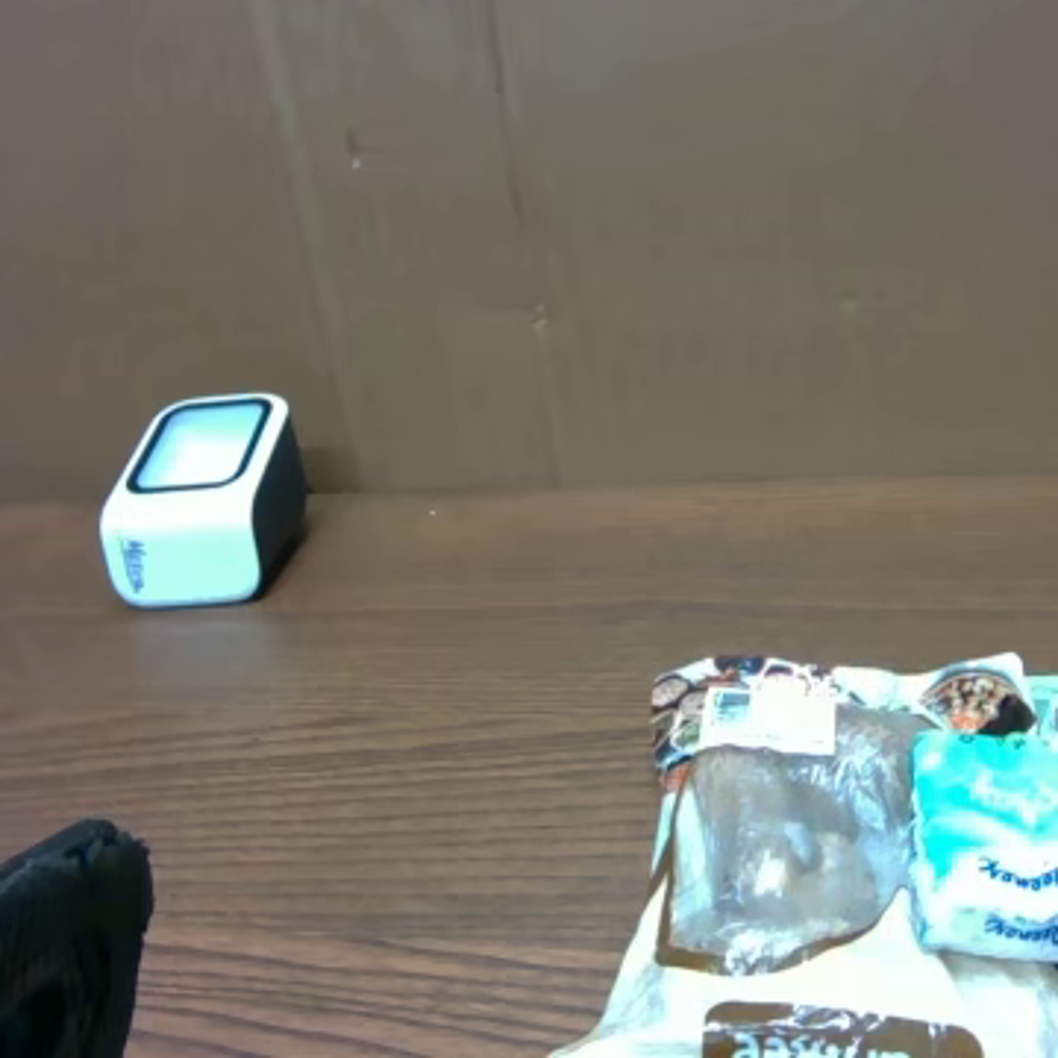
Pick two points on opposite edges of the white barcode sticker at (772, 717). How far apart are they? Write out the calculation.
True span ~ 4.7 cm
Edge pixels: (703, 717), (833, 717)
Apparent span = 833 - 703 = 130 px
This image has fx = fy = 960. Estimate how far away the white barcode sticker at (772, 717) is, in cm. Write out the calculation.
Distance = focal length * true span / apparent span = 960 * 4.7 / 130 = 34.7 cm
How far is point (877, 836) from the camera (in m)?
0.30
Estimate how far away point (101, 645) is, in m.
0.52
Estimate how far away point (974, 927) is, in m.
0.25
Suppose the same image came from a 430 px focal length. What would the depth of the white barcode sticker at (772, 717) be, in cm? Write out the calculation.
Distance = focal length * true span / apparent span = 430 * 4.7 / 130 = 15.5 cm
